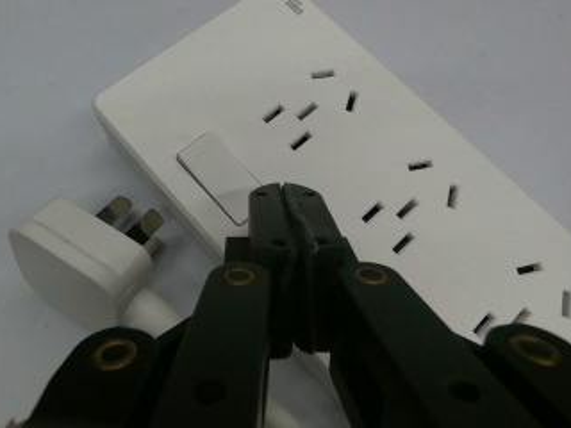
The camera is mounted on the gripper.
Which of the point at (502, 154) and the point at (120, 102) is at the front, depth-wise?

The point at (120, 102)

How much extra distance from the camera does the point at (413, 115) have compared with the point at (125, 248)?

~1.3 inches

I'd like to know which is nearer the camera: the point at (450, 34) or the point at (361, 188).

The point at (361, 188)

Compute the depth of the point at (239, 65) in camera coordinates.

~5.1 inches

